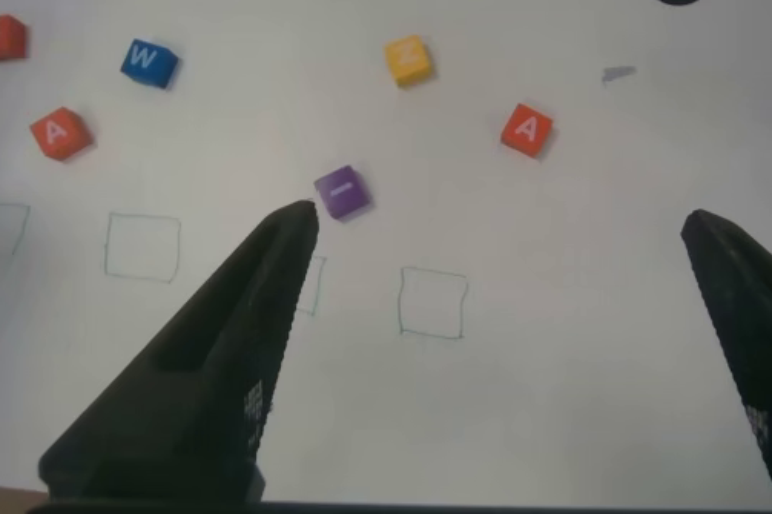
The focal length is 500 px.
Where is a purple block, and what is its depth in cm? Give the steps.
Pixel: (339, 189)
Endpoints: (332, 172), (352, 212)
Apparent size = √((352 - 332)² + (212 - 172)²) = 45 px
Actual size ≈ 3.3 cm
Depth = focal length · actual size / apparent size = 500 · 3.3 / 45 = 36.7 cm
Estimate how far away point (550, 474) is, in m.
0.356
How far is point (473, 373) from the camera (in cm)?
36.7
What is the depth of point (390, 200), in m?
0.387
